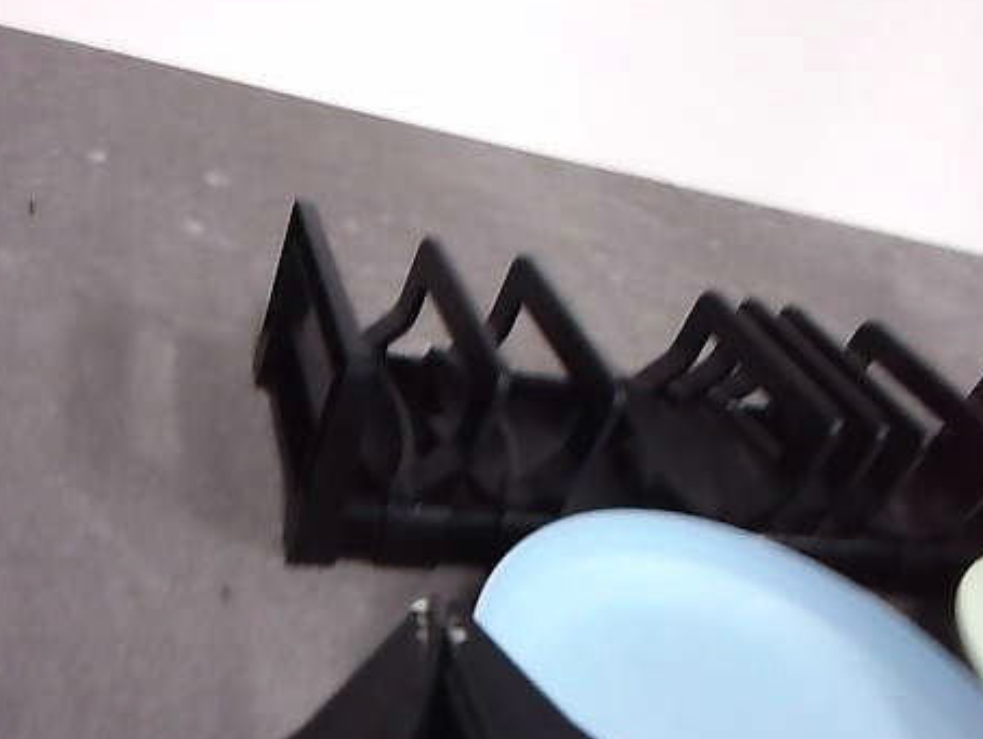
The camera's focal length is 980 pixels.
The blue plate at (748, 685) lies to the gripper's right.
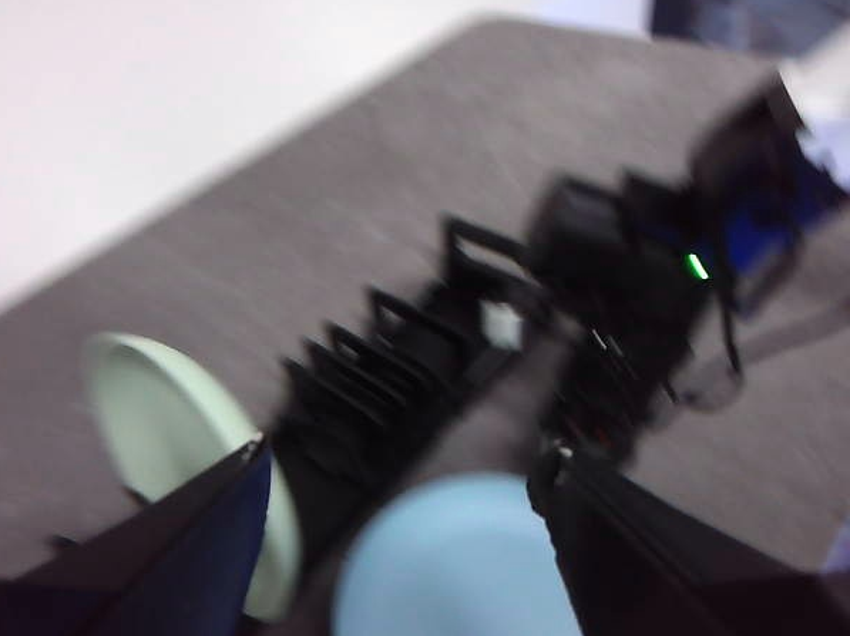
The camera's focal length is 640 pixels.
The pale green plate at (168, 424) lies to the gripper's left.
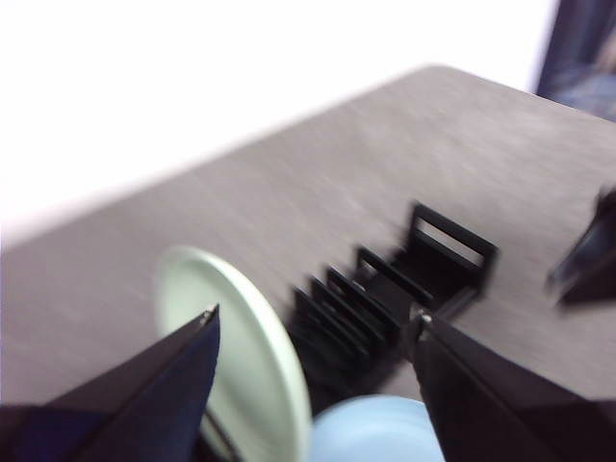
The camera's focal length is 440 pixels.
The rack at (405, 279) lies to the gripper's right.
